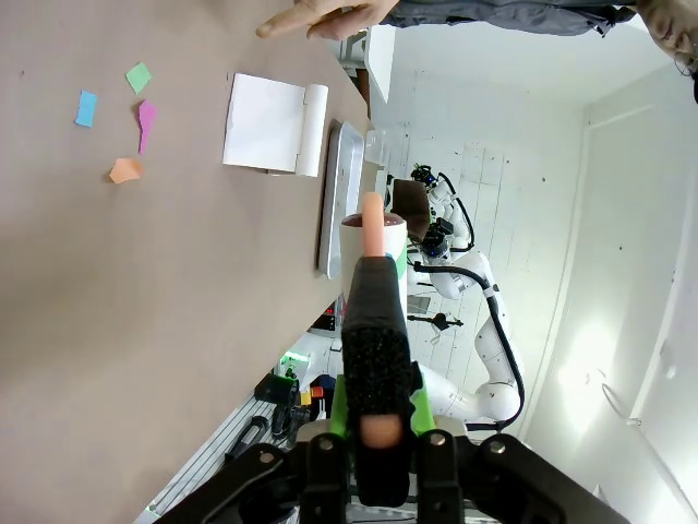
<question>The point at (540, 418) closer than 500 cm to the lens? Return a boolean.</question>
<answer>true</answer>
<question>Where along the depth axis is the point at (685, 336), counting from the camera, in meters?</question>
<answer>I'd say 1.619 m.</answer>
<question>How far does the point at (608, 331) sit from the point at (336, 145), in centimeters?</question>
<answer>Close to 276.3 cm.</answer>
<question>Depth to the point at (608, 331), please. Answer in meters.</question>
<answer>Depth: 2.551 m.</answer>
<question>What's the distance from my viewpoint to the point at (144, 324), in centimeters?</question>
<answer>The point at (144, 324) sits about 30.8 cm away.</answer>
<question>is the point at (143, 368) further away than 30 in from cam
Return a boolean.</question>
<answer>false</answer>
